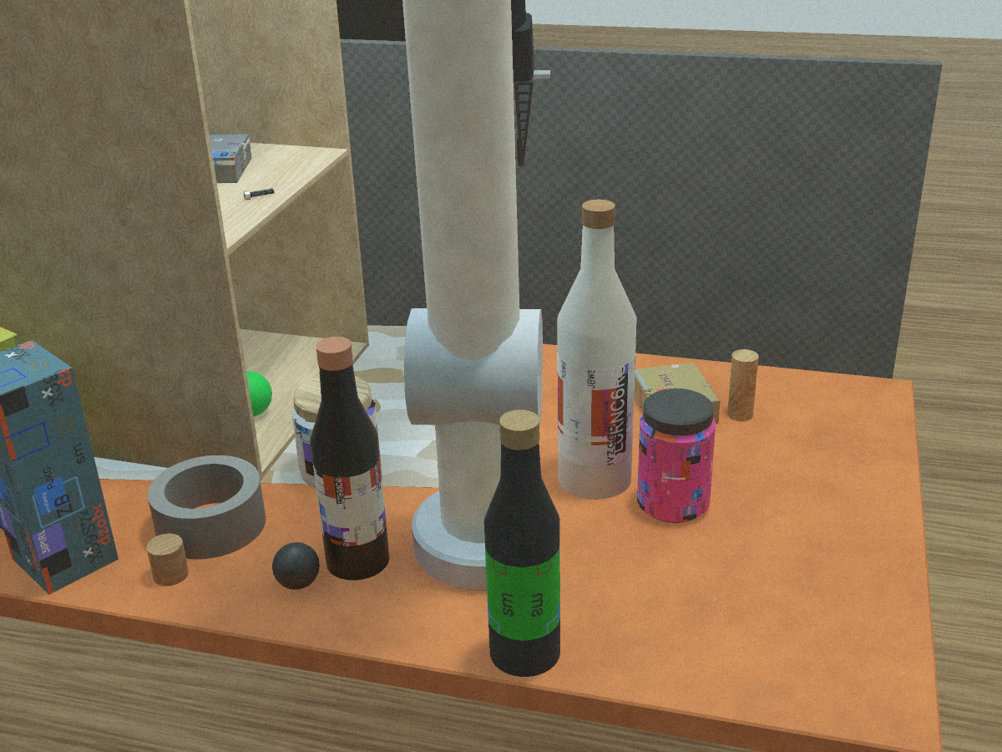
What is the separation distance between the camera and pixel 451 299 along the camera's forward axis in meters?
0.934

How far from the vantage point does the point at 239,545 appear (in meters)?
1.115

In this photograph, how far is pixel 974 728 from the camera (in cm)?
169.2

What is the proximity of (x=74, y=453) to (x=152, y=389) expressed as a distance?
17.1cm

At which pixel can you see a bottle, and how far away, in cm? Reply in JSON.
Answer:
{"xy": [596, 368], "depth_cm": 109.8}

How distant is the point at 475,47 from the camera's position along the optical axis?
0.820 meters

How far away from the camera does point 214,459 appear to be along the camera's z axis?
116.8 centimetres

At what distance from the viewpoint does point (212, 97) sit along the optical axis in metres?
1.358

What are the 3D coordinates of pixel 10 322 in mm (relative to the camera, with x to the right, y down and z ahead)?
(-510, -56, 1205)

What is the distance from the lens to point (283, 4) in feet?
4.191

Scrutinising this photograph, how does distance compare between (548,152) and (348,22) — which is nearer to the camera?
(548,152)

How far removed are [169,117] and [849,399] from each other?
0.797m

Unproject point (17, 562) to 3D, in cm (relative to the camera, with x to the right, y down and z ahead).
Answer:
(-46.0, 17.8, 110.3)

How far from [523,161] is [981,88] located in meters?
3.760

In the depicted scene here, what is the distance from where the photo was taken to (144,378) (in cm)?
119.2

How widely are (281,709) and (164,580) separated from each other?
0.762m

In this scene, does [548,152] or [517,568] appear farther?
[548,152]

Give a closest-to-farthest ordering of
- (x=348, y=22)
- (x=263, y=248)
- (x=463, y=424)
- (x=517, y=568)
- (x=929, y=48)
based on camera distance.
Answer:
(x=517, y=568) → (x=463, y=424) → (x=263, y=248) → (x=348, y=22) → (x=929, y=48)
